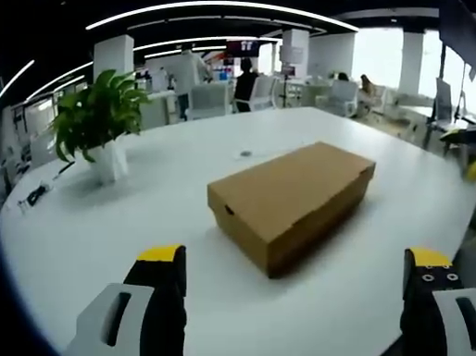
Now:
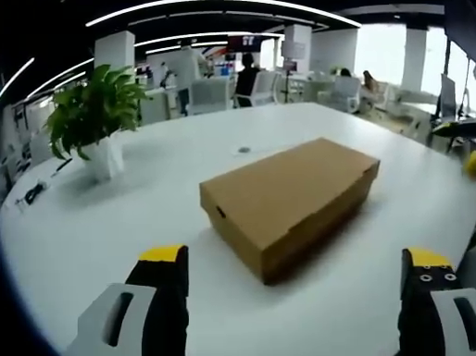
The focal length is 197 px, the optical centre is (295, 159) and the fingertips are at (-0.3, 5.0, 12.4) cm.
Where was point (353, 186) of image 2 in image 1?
[349, 186]
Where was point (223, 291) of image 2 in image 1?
[229, 285]
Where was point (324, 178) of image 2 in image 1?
[323, 178]
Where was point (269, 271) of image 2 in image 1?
[274, 264]
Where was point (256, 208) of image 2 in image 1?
[261, 206]
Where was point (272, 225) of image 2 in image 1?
[277, 220]
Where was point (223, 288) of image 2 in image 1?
[229, 282]
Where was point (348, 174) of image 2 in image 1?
[346, 175]
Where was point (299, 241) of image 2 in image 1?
[301, 237]
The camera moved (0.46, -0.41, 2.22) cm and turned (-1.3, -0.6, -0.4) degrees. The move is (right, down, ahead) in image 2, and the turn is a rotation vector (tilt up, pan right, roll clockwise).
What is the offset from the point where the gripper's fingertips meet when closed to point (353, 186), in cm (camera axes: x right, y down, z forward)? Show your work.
Match in image 1: (349, 186)
Lens distortion: small
Without the rotation = (349, 186) rotated by (1.3, 0.6, 0.4) degrees = (351, 182)
Parallax in y = 182 - 186 = -4 px, too small to triangulate
Estimated depth ~ 30.3 cm
Right of the camera ~ 9.2 cm
Down from the camera ~ 4.2 cm
From the fingertips = (right, down, depth) - fingertips = (9.2, 4.2, 30.3) - (-0.3, 5.0, 12.4) = (9.5, -0.8, 17.9) cm
Would closing now pinch that exact spot? no
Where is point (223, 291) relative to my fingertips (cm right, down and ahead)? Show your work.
Match in image 1: (229, 285)
Lens distortion: too large to triangulate
Estimated depth ~ 20.7 cm
Right of the camera ~ -9.6 cm
Down from the camera ~ 17.7 cm
From the fingertips = (right, down, depth) - fingertips = (-9.6, 17.7, 20.7) - (-0.3, 5.0, 12.4) = (-9.3, 12.7, 8.3) cm
Would closing now pinch that exact spot? no
